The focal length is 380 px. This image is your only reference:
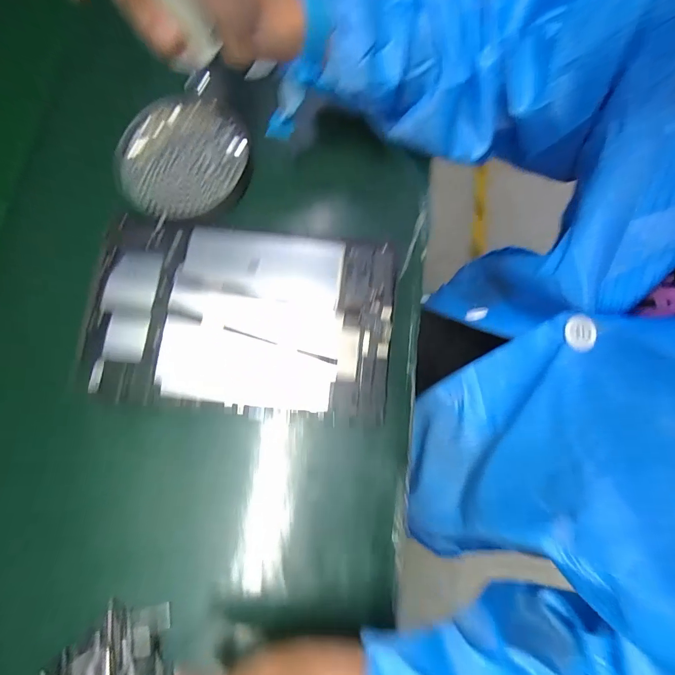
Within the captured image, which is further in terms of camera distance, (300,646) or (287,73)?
(287,73)

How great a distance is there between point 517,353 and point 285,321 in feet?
0.585

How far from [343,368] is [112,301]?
196 millimetres

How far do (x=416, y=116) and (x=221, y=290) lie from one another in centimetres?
22.1

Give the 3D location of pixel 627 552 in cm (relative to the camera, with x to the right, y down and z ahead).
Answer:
(13.4, 9.9, 17.7)

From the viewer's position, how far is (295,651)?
0.839 feet

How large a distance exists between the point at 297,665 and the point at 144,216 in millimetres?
360

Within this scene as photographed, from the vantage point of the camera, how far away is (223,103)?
0.334 meters

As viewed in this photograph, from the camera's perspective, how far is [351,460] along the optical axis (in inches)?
12.51

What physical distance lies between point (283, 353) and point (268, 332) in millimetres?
22

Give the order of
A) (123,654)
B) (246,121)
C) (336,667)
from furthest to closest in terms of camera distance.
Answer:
1. (246,121)
2. (123,654)
3. (336,667)

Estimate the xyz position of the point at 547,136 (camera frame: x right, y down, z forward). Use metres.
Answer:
(0.170, -0.163, 0.309)

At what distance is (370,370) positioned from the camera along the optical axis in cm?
30.6

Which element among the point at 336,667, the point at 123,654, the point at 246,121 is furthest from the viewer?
the point at 246,121

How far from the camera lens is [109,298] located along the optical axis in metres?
0.311

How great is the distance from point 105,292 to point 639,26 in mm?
411

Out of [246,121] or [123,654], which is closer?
[123,654]

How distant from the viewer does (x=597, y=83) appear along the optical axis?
0.267 m

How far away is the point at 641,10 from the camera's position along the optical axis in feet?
0.762

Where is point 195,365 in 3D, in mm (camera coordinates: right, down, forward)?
(-114, 23, 307)

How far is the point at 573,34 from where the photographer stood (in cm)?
27.6

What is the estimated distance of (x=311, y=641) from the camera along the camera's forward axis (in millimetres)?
263

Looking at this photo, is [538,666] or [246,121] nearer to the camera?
[538,666]
